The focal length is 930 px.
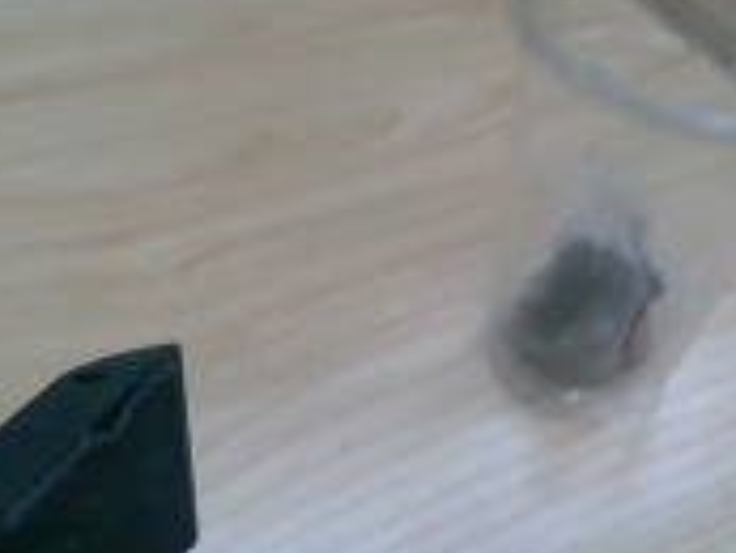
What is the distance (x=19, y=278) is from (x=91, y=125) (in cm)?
6.5

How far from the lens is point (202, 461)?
0.677 feet

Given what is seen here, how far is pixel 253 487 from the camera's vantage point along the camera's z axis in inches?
7.97

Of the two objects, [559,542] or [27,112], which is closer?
[559,542]

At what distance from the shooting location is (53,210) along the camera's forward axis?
0.259 m

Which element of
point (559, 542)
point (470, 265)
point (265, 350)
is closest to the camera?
point (559, 542)

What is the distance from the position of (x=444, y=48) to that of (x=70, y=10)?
128 mm

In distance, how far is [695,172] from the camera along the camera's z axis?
15.9 centimetres

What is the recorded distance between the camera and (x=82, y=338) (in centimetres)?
22.9

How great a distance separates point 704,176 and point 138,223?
0.512 feet

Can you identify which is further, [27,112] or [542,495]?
[27,112]

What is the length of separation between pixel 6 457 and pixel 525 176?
130mm

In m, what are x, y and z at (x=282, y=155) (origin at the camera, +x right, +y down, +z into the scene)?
(-0.025, -0.036, 0.285)

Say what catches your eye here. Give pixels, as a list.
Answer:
- clear cup (644, 197)

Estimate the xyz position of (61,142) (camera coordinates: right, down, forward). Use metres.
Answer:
(-0.088, -0.038, 0.281)

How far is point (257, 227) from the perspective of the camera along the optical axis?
0.858ft

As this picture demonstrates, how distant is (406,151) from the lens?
0.960ft

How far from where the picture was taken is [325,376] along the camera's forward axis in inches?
8.89
